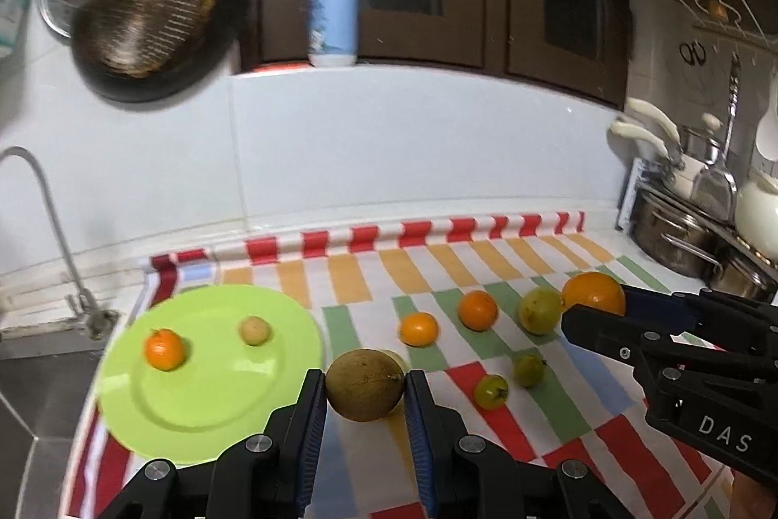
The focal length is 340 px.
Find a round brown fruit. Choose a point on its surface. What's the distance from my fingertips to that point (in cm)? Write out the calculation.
Where the fingertips would meet: at (363, 382), depth ≈ 13.1 cm
Round brown fruit: at (365, 385), depth ≈ 10.4 cm
Ahead = object depth − fingertip depth = 10.4 − 13.1 = -2.7 cm
Right of the fingertips ≈ 0.1 cm
Down from the fingertips ≈ -0.6 cm
Total distance = √(ahead² + right² + down²) = √((-2.7)² + 0.1² + (-0.6)²) = 2.8 cm
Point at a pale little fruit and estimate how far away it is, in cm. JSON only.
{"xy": [254, 331], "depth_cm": 30.5}
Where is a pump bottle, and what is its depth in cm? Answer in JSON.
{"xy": [334, 8], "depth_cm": 30.3}
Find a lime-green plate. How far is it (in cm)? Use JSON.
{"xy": [213, 410], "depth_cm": 25.1}
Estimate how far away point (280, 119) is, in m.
0.367
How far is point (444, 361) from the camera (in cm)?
30.7
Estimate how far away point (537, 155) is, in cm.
47.5
